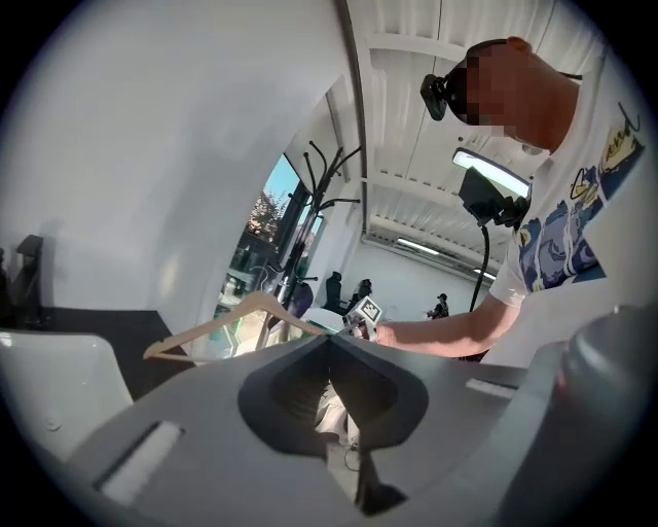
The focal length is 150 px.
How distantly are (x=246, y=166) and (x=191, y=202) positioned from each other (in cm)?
27.1

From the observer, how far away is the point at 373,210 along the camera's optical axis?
3521 millimetres

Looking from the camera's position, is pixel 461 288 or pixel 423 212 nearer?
pixel 423 212

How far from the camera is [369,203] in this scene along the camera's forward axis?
2.961 metres

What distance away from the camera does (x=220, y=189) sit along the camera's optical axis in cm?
48.7

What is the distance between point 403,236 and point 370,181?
2061 mm

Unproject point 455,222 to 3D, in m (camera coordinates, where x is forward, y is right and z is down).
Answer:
(2.458, 2.434, -0.733)

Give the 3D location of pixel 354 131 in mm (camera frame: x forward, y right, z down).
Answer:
(1422, 276, -1445)

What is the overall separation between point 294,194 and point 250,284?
38.07 inches

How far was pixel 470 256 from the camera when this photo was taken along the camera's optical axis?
308.6cm

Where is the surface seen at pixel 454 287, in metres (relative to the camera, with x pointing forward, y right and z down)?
(3.594, 3.486, 0.745)

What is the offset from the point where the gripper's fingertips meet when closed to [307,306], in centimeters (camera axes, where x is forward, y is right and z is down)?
(59.3, -10.8, 15.8)

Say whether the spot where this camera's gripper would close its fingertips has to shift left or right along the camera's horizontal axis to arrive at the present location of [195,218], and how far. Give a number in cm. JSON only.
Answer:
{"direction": "left", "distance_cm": 47.8}

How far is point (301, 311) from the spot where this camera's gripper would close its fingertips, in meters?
0.616

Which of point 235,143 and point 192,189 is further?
point 235,143

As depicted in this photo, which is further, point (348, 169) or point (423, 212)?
point (423, 212)

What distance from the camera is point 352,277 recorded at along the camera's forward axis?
427.5 centimetres

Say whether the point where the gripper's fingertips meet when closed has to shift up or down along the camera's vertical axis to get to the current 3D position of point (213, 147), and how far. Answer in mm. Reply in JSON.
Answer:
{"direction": "up", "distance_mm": 442}

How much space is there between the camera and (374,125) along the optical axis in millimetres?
1313

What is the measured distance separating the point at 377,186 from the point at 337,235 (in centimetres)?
124.7

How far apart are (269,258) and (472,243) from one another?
13.364 ft

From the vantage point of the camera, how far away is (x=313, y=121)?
1025 mm

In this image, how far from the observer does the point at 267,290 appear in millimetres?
1530

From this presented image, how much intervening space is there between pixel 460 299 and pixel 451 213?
2.661 m

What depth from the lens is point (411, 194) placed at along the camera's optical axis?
219.5cm

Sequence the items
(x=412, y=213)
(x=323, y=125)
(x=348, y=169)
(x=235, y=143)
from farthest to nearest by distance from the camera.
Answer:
1. (x=412, y=213)
2. (x=348, y=169)
3. (x=323, y=125)
4. (x=235, y=143)

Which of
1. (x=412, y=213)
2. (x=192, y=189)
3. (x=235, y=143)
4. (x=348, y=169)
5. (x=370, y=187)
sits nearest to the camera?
(x=192, y=189)
